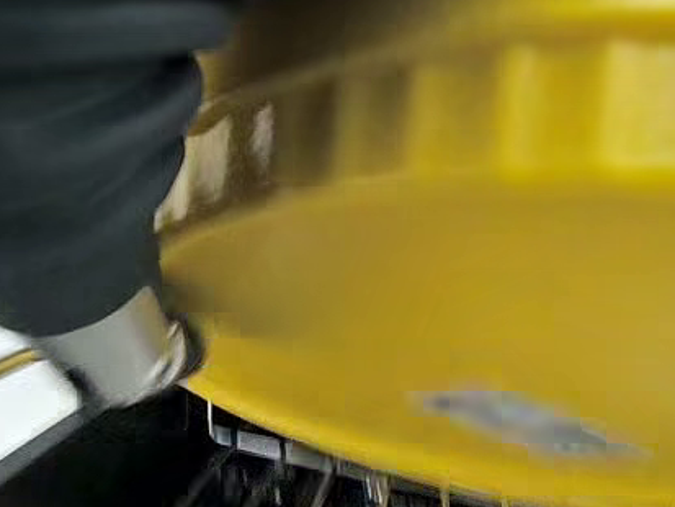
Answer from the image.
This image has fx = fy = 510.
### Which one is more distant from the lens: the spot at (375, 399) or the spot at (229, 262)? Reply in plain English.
Given the spot at (375, 399) and the spot at (229, 262), the farther one from the lens is the spot at (375, 399).

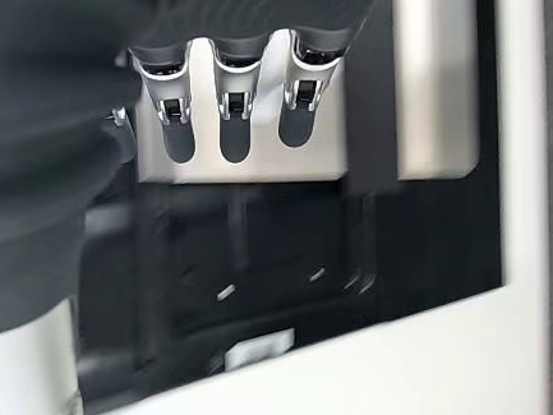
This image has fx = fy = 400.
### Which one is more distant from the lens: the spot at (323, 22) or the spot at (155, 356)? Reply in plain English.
Given the spot at (323, 22) and the spot at (155, 356), the farther one from the lens is the spot at (155, 356).

